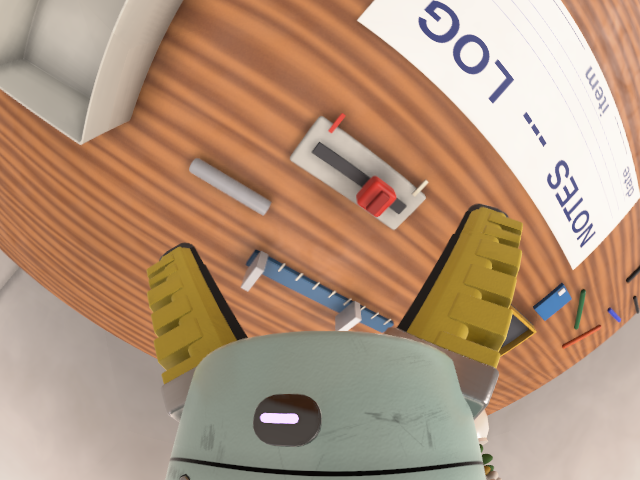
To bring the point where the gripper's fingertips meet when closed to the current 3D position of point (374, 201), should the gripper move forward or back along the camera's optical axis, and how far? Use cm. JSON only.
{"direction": "forward", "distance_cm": 11.1}

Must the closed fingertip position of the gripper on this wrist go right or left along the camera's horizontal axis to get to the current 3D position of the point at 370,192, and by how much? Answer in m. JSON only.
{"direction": "right", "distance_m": 0.038}

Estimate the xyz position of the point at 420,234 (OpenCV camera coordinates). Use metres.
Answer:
(0.110, -0.006, 0.297)

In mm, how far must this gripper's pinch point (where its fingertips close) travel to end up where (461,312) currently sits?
66

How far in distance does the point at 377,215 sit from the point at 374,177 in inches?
1.32

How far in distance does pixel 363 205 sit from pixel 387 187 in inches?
1.01

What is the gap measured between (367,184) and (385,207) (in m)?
0.025

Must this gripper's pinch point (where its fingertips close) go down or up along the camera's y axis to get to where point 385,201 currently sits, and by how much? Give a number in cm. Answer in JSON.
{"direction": "up", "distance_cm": 3.7}

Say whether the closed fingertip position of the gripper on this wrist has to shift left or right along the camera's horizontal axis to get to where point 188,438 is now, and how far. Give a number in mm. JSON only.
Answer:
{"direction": "left", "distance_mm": 26}

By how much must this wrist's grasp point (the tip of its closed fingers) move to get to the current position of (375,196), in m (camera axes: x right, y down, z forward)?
(0.043, -0.042, 0.113)

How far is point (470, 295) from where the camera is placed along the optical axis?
0.065 m

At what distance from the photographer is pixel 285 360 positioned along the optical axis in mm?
41

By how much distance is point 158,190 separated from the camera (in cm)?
27.4

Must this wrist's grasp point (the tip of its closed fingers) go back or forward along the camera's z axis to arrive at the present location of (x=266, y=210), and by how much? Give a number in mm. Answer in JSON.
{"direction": "forward", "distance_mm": 151}

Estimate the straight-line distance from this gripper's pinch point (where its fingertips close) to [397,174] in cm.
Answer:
16.3

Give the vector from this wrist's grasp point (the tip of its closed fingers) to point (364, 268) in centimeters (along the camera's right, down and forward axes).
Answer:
(4.8, 2.8, 21.0)

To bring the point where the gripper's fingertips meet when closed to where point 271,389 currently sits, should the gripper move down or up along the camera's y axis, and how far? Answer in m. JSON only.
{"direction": "down", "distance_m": 0.017}

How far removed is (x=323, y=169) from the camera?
0.250m

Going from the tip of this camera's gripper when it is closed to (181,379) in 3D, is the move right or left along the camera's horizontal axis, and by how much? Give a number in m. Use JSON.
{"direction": "left", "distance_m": 0.037}

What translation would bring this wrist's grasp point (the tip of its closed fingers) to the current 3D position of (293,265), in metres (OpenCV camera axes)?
(-0.035, 0.025, 0.211)
